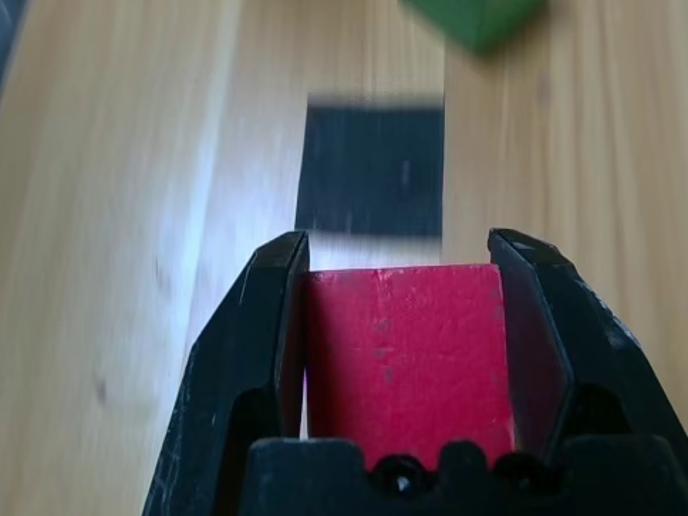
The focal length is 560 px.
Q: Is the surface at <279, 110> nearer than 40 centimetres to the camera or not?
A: yes
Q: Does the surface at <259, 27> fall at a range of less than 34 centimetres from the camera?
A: yes
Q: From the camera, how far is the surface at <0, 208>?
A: Its depth is about 19.7 centimetres.
